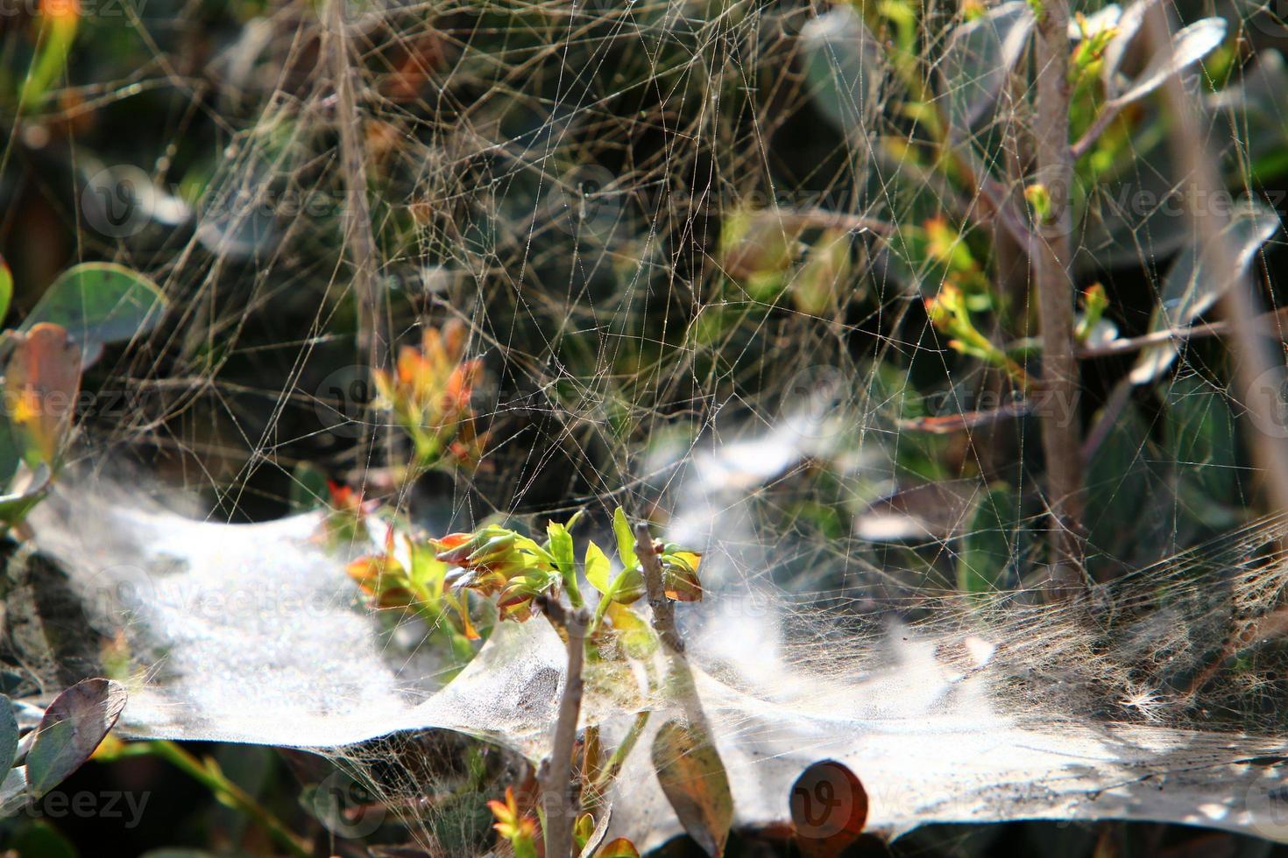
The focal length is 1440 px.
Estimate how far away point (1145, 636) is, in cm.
26.2
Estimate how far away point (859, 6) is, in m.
0.310
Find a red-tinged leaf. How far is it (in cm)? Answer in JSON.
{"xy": [73, 731], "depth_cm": 24.7}
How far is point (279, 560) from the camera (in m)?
0.325
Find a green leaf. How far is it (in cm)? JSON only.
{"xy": [1202, 283], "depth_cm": 28.1}
